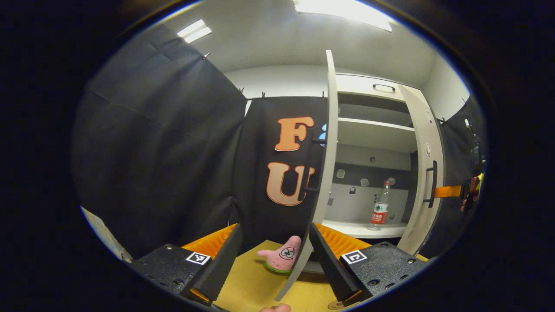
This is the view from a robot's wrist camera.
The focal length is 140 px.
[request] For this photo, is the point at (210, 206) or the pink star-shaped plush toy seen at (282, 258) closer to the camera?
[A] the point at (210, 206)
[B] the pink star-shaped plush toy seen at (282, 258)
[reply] [B]
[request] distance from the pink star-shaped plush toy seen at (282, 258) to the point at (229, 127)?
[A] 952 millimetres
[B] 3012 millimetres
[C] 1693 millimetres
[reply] [A]
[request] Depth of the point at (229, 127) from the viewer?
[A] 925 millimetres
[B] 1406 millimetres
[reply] [A]
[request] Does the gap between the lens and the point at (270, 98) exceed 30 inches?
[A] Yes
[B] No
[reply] [A]
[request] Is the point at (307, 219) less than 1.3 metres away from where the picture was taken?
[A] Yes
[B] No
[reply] [A]
